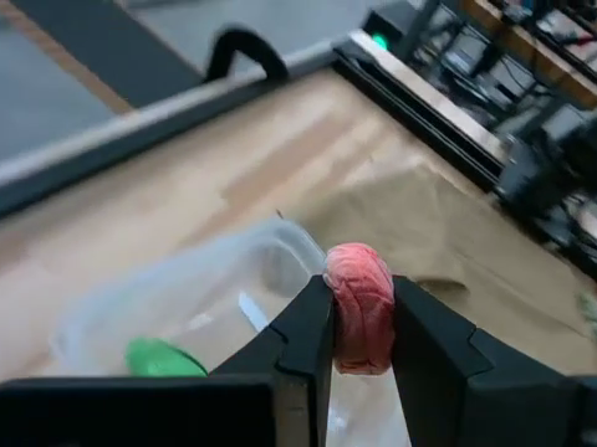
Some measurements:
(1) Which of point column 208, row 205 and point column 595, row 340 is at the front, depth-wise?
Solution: point column 208, row 205
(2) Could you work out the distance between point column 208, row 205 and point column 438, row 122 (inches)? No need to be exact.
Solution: 17
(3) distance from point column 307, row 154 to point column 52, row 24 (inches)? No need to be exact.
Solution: 72
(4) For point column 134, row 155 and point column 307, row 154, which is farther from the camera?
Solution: point column 307, row 154
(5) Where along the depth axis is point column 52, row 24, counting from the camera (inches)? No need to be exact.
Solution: 70
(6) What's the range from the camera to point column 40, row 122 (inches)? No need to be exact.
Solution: 56
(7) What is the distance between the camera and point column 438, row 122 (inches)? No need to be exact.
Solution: 25
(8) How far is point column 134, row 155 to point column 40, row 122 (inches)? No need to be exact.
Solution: 52
